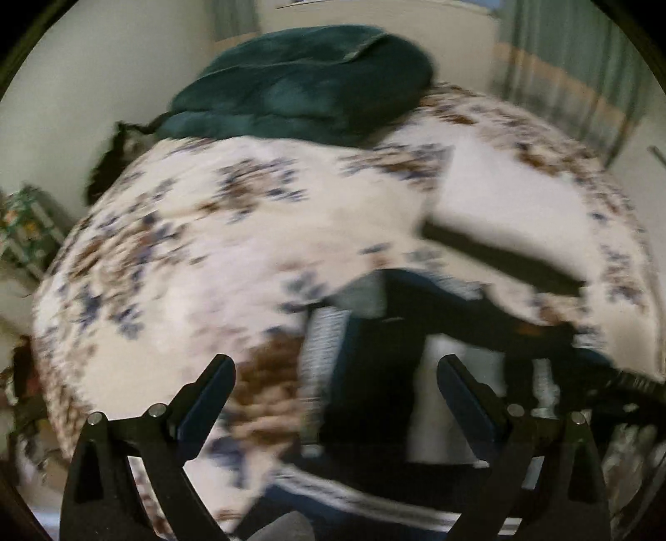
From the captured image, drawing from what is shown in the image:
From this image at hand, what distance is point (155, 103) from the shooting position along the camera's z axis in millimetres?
1047

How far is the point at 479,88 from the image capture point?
2.573ft

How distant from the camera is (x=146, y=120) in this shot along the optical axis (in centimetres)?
108.7

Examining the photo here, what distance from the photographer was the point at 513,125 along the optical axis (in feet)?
1.66

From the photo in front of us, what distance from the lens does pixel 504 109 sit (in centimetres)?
57.8

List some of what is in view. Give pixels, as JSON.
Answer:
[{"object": "flowered bedspread", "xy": [179, 232]}, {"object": "dark green blanket", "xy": [300, 87]}, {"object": "wall", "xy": [62, 104]}]
